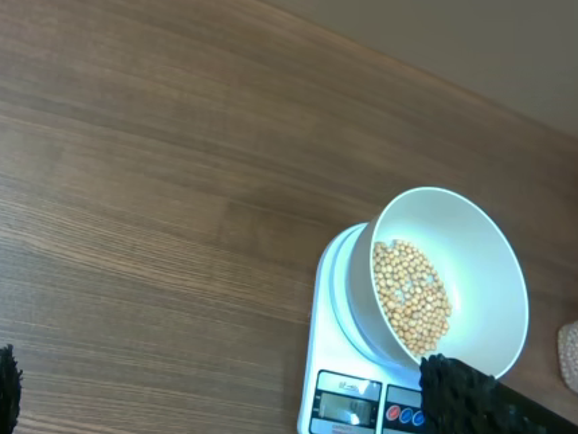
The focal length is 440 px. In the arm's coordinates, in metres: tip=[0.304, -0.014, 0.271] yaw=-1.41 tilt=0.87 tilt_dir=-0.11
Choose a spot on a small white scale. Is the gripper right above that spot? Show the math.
Small white scale: pixel (359, 415)
Where the gripper would land: (121, 386)
Error right in the image ≈ 0.208 m
Error up in the image ≈ -0.023 m
Image right, in the arm's axes = (cos(yaw), sin(yaw)) = (cos(-1.41), sin(-1.41)) = (0.160, -0.987)
Image up, in the arm's axes = (-sin(yaw), cos(yaw)) = (0.987, 0.160)
Move = error right * image right + error up * image up = 0.208 * (0.160, -0.987) + (-0.023) * (0.987, 0.160) = (0.011, -0.209) m
Target = tip + move = (0.304, -0.014) + (0.011, -0.209) = (0.315, -0.223) m
Distance to move = sqrt(0.011^2 + (-0.209)^2) = 0.209 m
Lined up (within 0.02 m)? 0.209 >= 0.02, so no
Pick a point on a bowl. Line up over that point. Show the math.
Bowl: pixel (432, 219)
Where the gripper would land: (121, 386)
Error right in the image ≈ 0.271 m
Error up in the image ≈ 0.153 m
Image right, in the arm's axes = (cos(yaw), sin(yaw)) = (cos(-1.41), sin(-1.41)) = (0.160, -0.987)
Image up, in the arm's axes = (-sin(yaw), cos(yaw)) = (0.987, 0.160)
Move = error right * image right + error up * image up = 0.271 * (0.160, -0.987) + 0.153 * (0.987, 0.160) = (0.194, -0.243) m
Target = tip + move = (0.304, -0.014) + (0.194, -0.243) = (0.498, -0.257) m
Distance to move = sqrt(0.194^2 + (-0.243)^2) = 0.311 m
Lined up before the move (within 0.02 m)? 0.311 >= 0.02, so no
